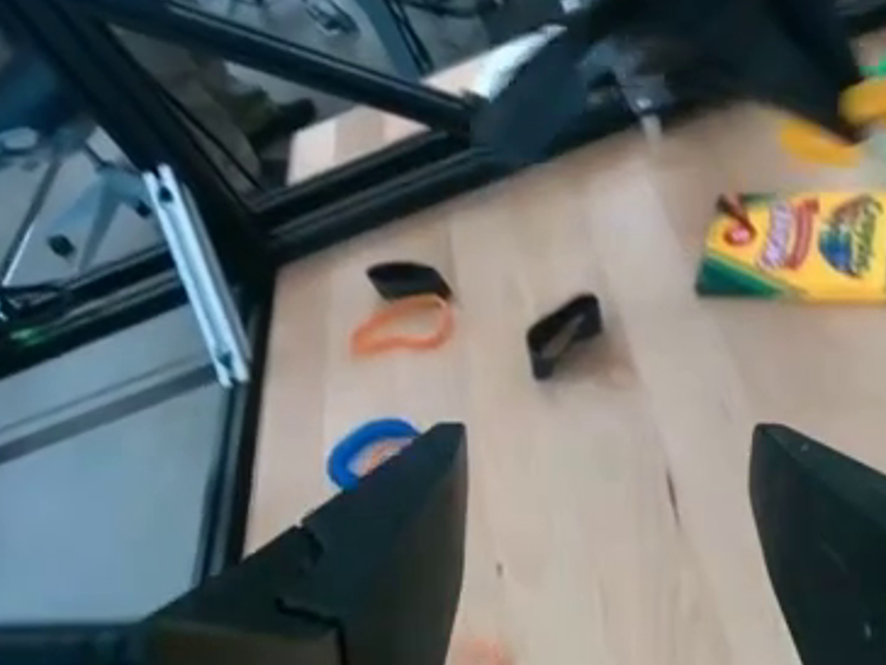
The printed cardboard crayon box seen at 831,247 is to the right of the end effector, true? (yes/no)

Yes.

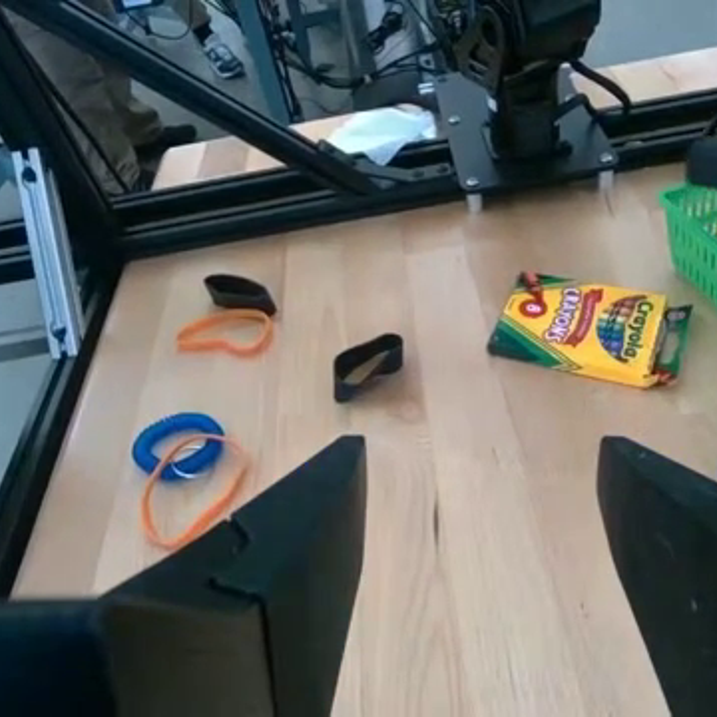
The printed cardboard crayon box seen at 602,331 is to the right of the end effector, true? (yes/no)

Yes.

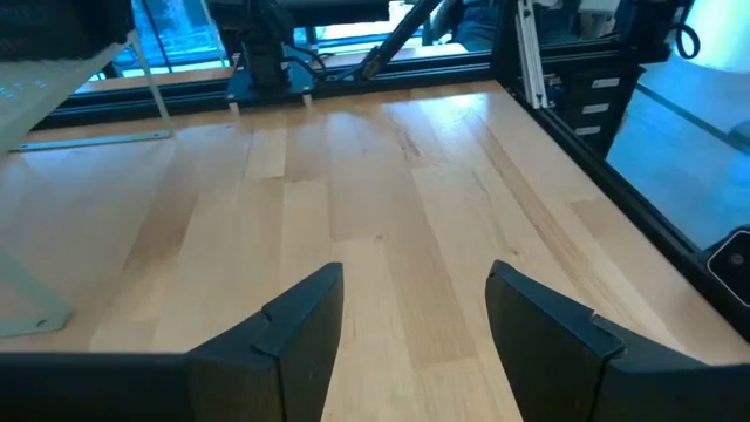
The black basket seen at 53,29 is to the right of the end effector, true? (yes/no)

No.

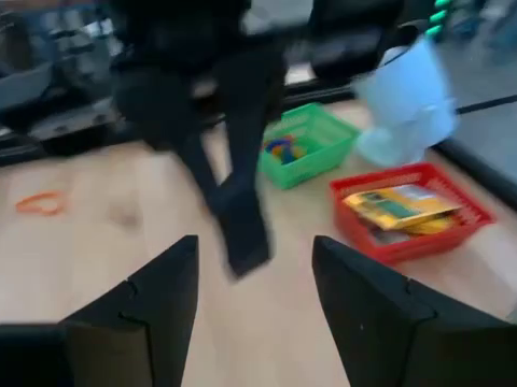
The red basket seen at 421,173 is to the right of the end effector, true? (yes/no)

Yes.

